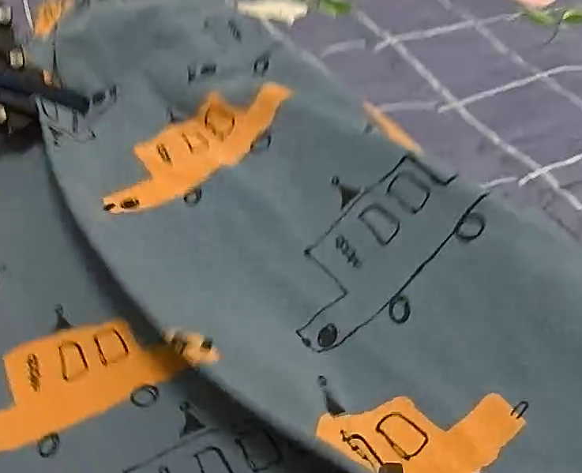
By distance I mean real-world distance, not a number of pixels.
What distance separates the spot at pixel (518, 362) from the spot at pixel (217, 447)? Reply in plain English.
The distance is about 103 mm.

Not the pixel distance, the real one: how far is the spot at pixel (572, 106) from the spot at pixel (269, 348)? Reply in plain English.
Roughly 247 mm in a straight line.

Could you work out the distance between the spot at pixel (561, 226) and the spot at pixel (106, 158)? Reply in plain English.
About 219 mm, straight-line.

Between the spot at pixel (561, 226) and the spot at pixel (572, 106), what's closest to the camera? Reply in plain English.
That's the spot at pixel (561, 226).

